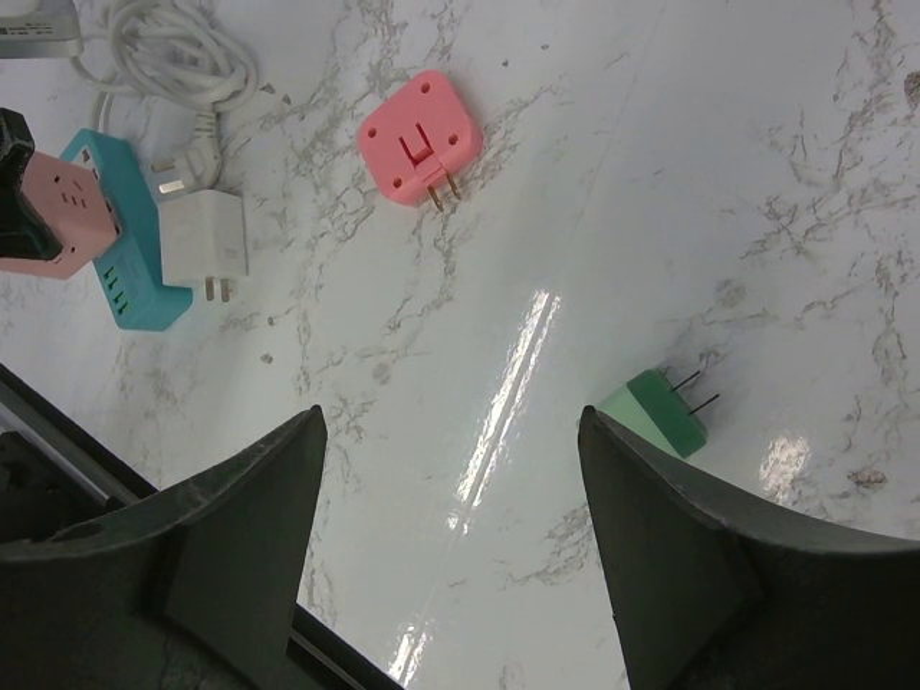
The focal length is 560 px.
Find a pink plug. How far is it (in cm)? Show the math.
Pixel: (420, 137)
Edges: (389, 99), (457, 198)
Span in pixels = sqrt((457 - 389)^2 + (198 - 99)^2) = 120 px
Actual span: about 7.0 cm
Depth = focal length * actual span / span in pixels = 560 * 7.0 / 120 = 32.7 cm
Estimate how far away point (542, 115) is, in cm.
29.6
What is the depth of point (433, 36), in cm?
32.5
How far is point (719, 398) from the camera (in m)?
0.260
